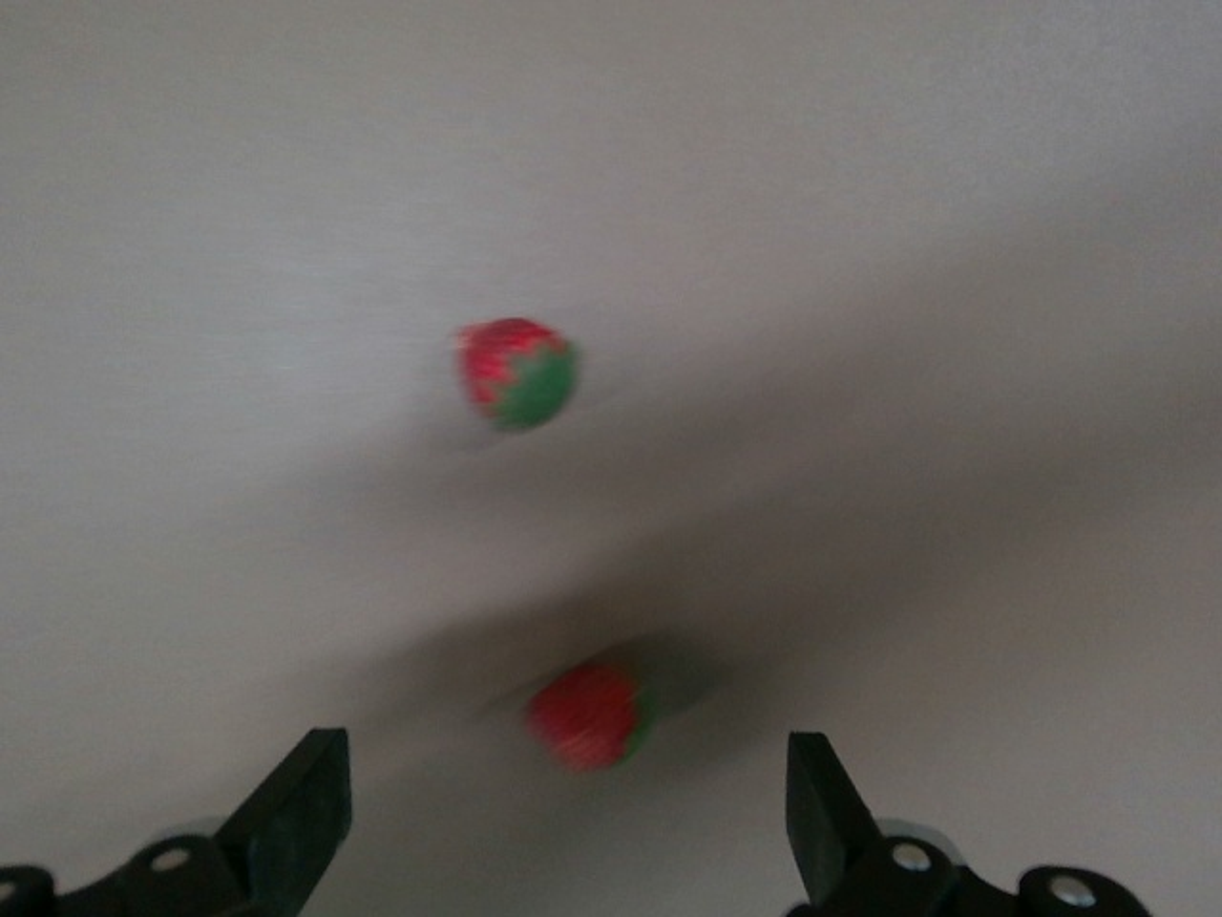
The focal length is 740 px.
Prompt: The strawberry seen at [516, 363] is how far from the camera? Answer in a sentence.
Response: The strawberry seen at [516, 363] sits 7.9 inches from the camera.

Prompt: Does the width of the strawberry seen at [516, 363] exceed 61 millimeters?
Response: no

